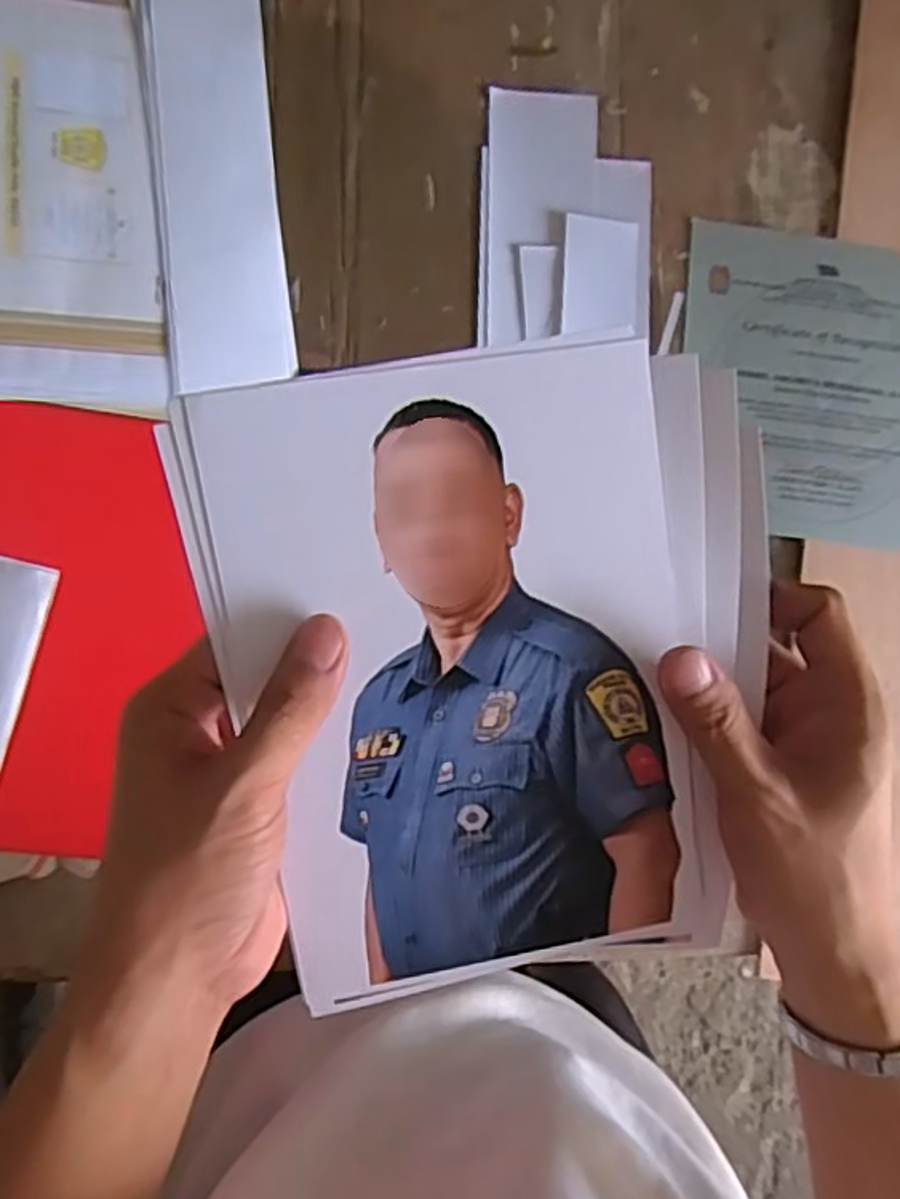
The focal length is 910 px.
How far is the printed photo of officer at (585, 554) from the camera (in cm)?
30.6
